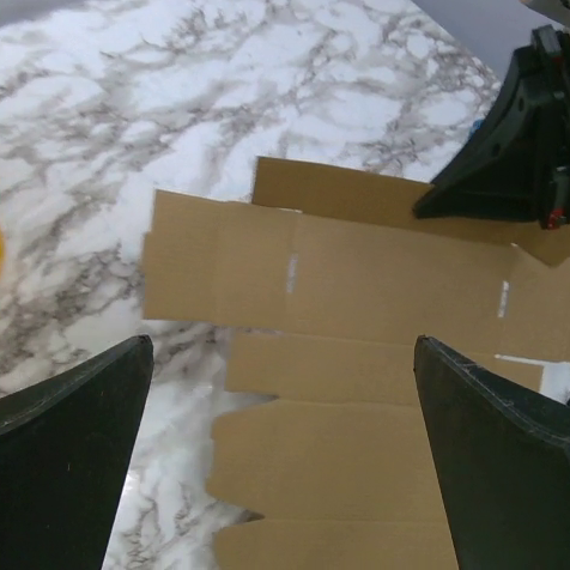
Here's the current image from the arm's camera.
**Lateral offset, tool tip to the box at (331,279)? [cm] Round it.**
3 centimetres right.

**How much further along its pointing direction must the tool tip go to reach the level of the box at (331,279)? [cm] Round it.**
15 centimetres.

